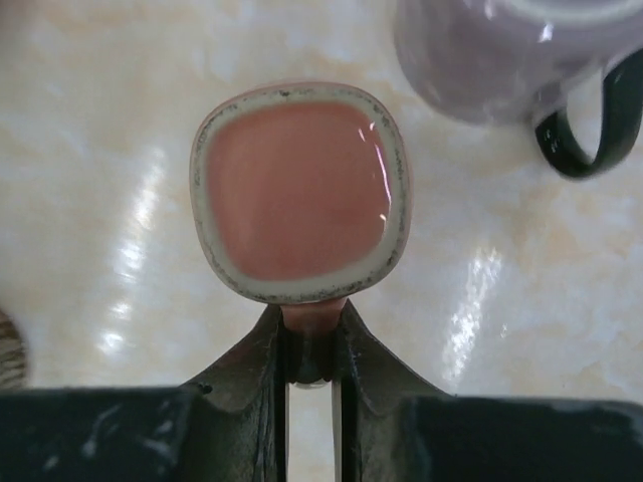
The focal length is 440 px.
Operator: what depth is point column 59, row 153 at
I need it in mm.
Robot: Around 225mm
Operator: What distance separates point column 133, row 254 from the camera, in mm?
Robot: Around 224mm
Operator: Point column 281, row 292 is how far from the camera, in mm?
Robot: Around 92mm
